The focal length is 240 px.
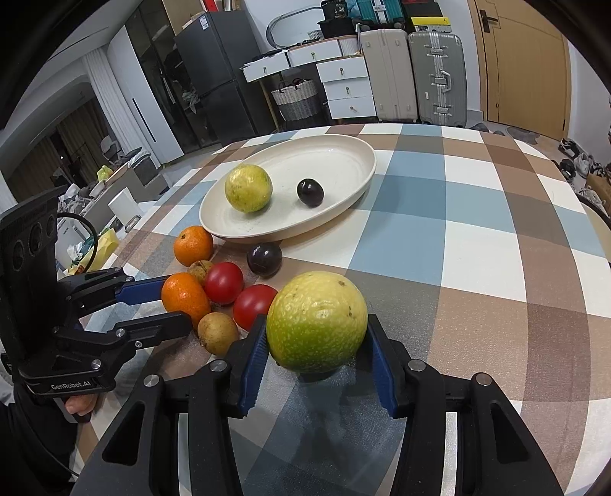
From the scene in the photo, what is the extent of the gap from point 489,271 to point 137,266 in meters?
0.388

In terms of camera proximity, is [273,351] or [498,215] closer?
[273,351]

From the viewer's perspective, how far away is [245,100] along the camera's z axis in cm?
158.9

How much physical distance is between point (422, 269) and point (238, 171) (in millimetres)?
188

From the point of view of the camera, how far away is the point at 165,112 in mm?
1928

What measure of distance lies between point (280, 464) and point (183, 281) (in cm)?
13.1

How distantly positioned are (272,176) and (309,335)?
9.55 inches

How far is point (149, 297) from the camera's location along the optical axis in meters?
0.151

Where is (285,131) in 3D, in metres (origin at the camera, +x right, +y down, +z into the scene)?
(-0.271, -1.151, 1.779)

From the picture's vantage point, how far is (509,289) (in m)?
0.116

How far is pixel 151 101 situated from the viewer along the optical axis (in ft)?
5.884

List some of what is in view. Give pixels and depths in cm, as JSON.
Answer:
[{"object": "yellow-green guava", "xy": [316, 322], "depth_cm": 9.2}, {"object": "table", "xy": [496, 248], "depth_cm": 13.8}]

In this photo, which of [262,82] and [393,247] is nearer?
[393,247]

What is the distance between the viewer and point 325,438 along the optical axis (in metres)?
0.096

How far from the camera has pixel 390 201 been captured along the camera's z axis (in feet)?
0.657

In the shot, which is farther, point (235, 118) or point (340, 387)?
point (235, 118)

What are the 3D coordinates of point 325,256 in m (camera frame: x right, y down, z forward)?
(0.007, -0.006, 0.177)

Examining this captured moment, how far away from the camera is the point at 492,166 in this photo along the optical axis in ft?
0.656
